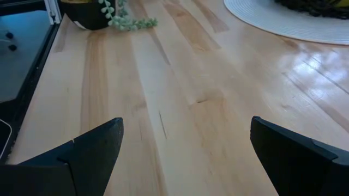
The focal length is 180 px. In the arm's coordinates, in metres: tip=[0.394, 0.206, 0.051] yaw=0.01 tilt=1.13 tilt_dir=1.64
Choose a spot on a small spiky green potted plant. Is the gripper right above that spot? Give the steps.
Small spiky green potted plant: at (109, 19)
Going straight down, the gripper lands at: (194, 169)
Error right in the picture ≈ -0.138 m
Error up in the picture ≈ 0.271 m
Picture right, in the arm's axes = (cos(yaw), sin(yaw)) = (cos(0.01), sin(0.01)) = (1.000, 0.010)
Picture up, in the arm's axes = (-sin(yaw), cos(yaw)) = (-0.010, 1.000)
Move = error right × picture right + error up × picture up = -0.138 × (1.000, 0.010) + 0.271 × (-0.010, 1.000) = (-0.141, 0.270) m
Goal = tip + move = (0.394, 0.206) + (-0.141, 0.270) = (0.253, 0.476) m
Distance to move = √((-0.141)² + 0.270²) = 0.305 m
Lined up (within 0.02 m)? 0.305 ≥ 0.02, so no
